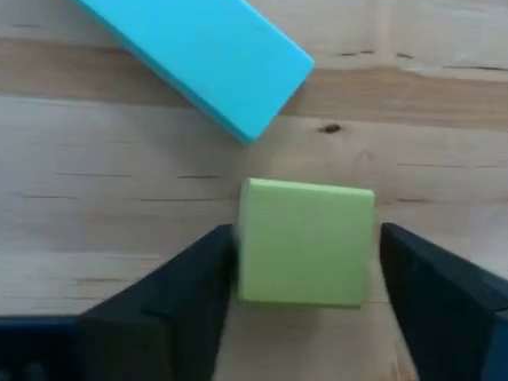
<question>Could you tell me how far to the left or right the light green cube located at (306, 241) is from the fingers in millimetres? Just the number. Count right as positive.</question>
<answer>-3</answer>
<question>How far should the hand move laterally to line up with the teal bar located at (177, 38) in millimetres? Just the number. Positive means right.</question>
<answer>-37</answer>
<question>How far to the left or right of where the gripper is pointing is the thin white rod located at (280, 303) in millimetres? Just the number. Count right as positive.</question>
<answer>no thin white rod visible</answer>
